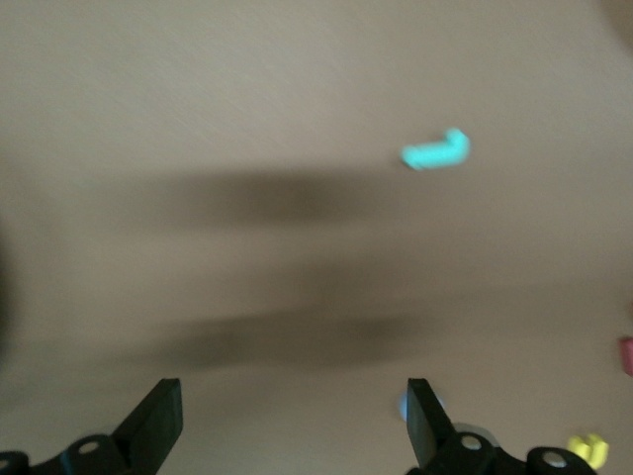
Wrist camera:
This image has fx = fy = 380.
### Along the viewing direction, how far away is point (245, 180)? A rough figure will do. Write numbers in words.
Eight inches.

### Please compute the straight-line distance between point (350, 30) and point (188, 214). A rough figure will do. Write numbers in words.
Five inches.

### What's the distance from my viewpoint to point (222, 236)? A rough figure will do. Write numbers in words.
Eight inches.

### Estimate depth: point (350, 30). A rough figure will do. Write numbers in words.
Seven inches.

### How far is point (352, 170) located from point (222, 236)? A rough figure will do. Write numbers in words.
Three inches.

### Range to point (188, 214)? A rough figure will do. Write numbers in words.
Eight inches.

